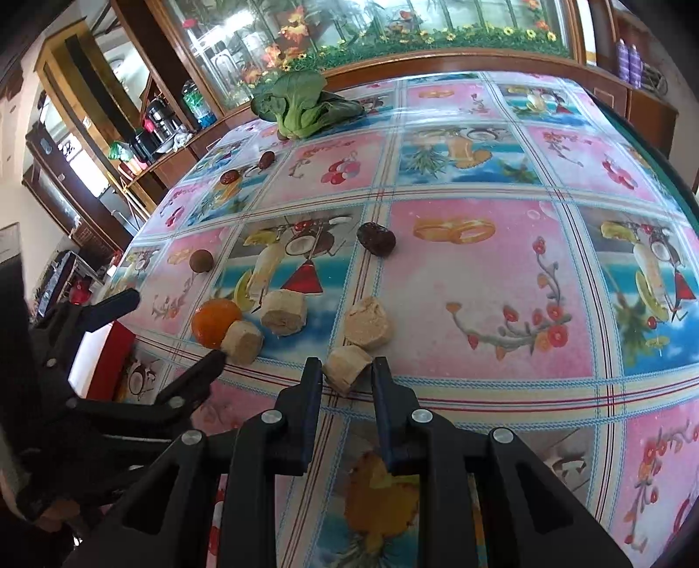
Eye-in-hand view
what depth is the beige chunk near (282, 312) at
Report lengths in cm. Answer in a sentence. I'd say 14 centimetres.
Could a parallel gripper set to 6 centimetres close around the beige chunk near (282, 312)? yes
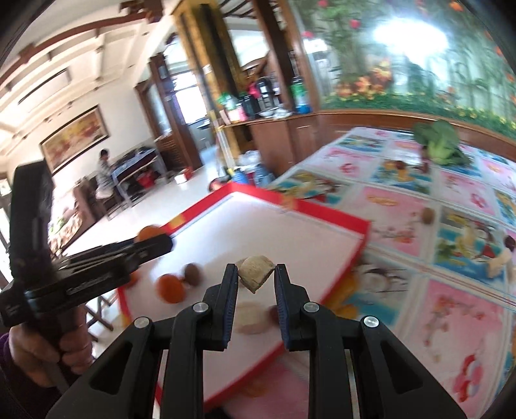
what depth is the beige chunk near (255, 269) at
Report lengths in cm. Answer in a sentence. I'd say 11 centimetres.
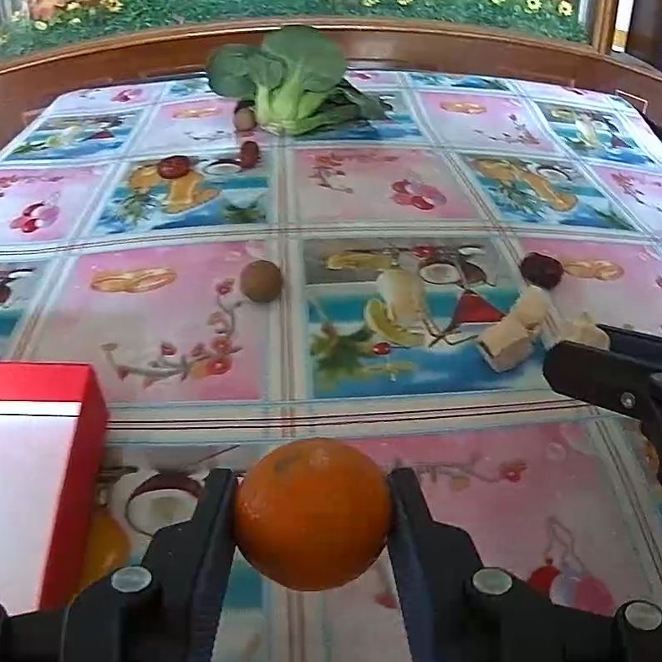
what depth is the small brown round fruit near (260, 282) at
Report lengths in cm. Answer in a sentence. I'd say 26 centimetres.
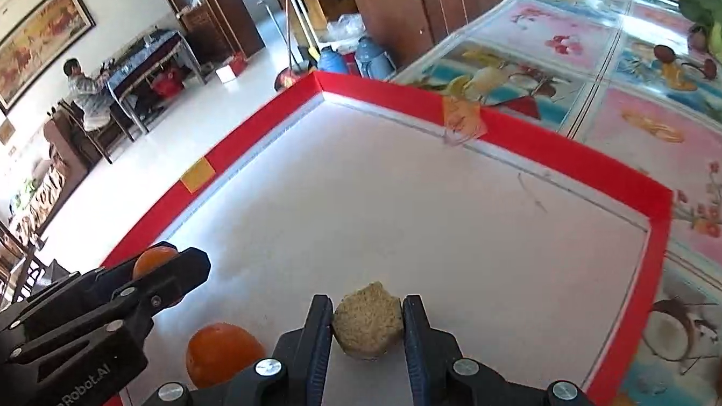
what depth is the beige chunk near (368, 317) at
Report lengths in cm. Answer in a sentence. I'd say 11 centimetres.
